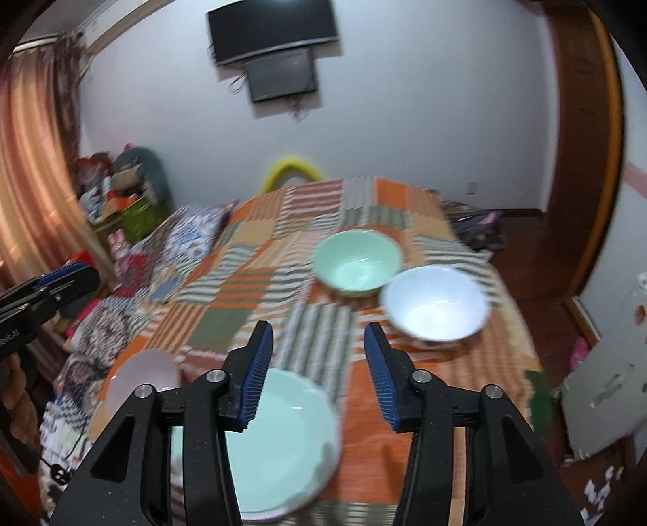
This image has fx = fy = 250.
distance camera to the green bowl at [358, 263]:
17.5 inches.
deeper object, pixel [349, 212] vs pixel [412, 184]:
Pixel [412, 184].
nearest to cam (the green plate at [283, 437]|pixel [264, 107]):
The green plate at [283, 437].
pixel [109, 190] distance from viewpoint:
46.8 inches.
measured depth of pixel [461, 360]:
10.0 inches.
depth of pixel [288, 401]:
10.1 inches.
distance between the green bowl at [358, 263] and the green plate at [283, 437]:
12.3 inches.
